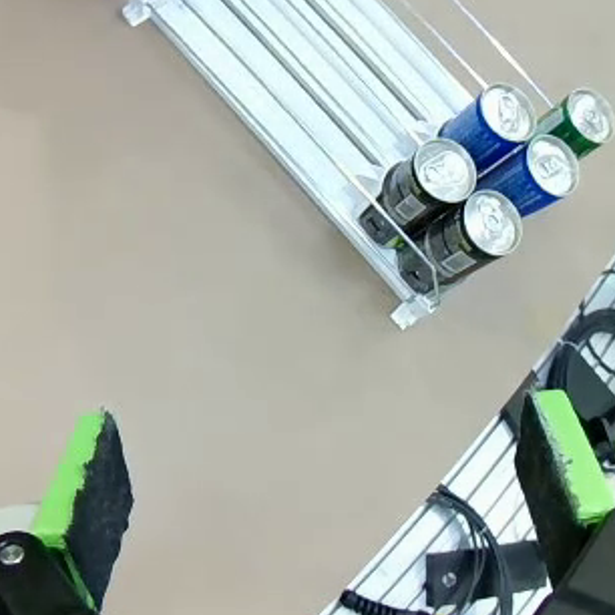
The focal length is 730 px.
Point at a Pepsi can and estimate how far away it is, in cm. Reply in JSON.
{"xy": [497, 121], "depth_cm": 54.1}
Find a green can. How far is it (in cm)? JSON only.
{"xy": [581, 121], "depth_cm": 56.9}
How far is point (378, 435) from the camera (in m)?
0.579
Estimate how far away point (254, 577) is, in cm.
51.1
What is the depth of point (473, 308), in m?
0.646
